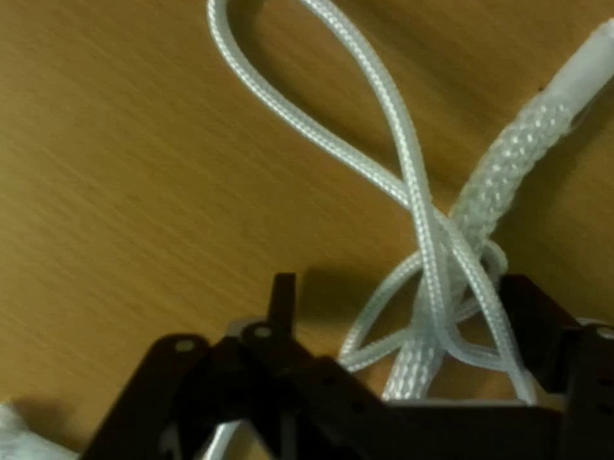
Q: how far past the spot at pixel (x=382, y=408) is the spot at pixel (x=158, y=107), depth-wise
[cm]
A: Approx. 7.2 centimetres.
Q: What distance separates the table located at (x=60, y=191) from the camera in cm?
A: Approx. 16.6 centimetres.
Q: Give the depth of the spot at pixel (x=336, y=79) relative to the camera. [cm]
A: Approx. 15.1 centimetres.
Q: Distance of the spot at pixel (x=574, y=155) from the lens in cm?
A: Approx. 15.1 centimetres.
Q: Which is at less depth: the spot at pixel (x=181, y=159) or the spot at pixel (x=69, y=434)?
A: The spot at pixel (x=181, y=159).
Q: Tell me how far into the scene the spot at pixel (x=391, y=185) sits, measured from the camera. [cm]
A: Approx. 15.2 centimetres.
